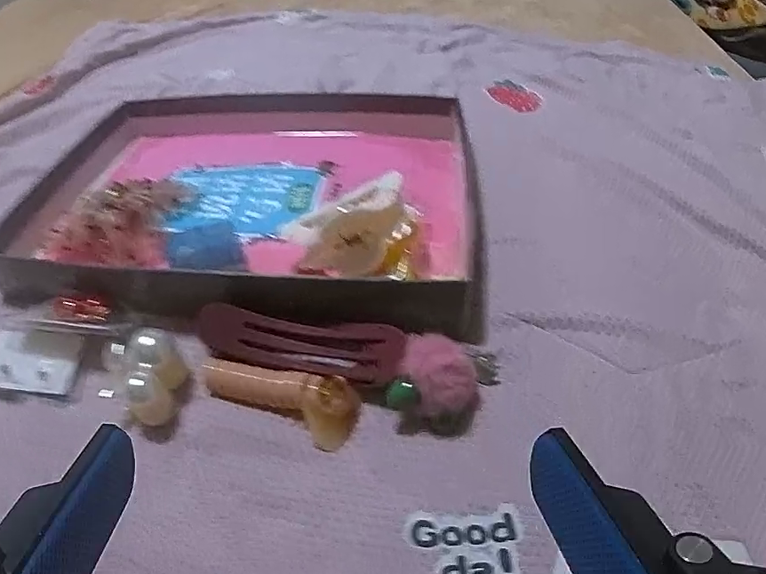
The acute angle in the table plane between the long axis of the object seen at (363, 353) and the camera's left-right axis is 9 degrees.
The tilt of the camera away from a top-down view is 45 degrees.
